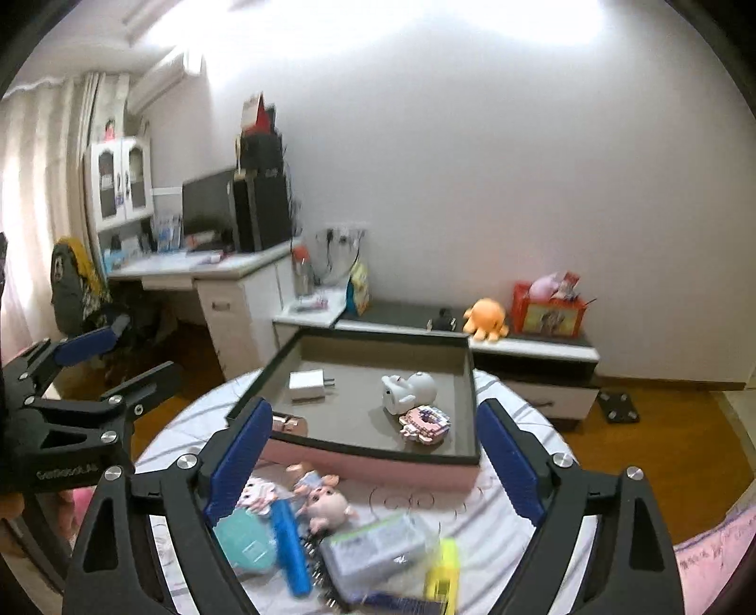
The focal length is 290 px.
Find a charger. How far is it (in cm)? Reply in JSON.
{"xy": [305, 385], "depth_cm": 39.6}
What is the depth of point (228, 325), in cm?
120.5
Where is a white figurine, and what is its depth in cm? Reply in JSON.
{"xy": [402, 396], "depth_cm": 34.2}
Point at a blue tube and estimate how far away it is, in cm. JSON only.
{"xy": [289, 549], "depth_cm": 19.4}
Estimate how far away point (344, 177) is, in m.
1.300
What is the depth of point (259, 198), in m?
1.160
